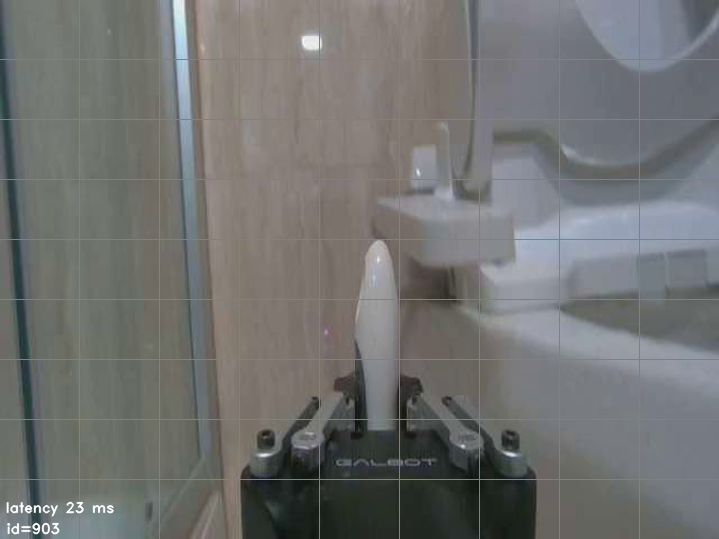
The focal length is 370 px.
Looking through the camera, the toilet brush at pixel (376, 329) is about 178 mm away.
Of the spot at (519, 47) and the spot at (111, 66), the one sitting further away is the spot at (111, 66).
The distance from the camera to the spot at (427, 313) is 437 mm.
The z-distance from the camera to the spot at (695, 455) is 169 mm.
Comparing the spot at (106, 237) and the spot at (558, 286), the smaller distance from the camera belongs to the spot at (558, 286).
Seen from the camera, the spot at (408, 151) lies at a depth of 714 mm.
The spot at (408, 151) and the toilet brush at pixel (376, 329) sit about 580 mm from each other.
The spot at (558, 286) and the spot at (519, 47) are 187 mm apart.
